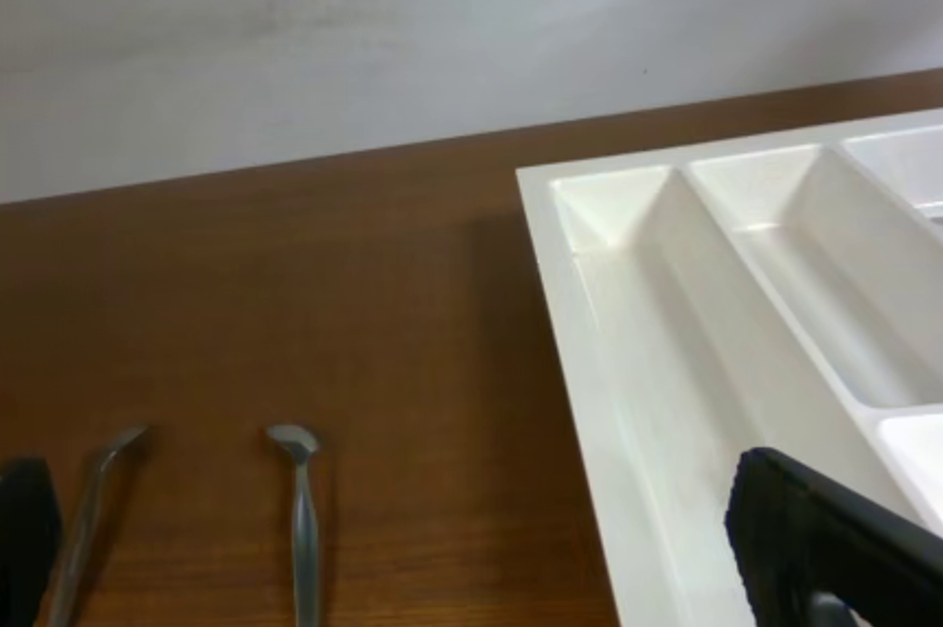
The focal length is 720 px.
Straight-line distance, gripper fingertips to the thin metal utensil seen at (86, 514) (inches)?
roughly 10.9in
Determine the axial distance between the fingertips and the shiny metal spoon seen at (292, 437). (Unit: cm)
roughly 18.8cm
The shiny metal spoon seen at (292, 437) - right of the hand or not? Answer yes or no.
no
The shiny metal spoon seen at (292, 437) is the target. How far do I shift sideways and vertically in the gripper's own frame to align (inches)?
2.0in to the left and 6.2in down
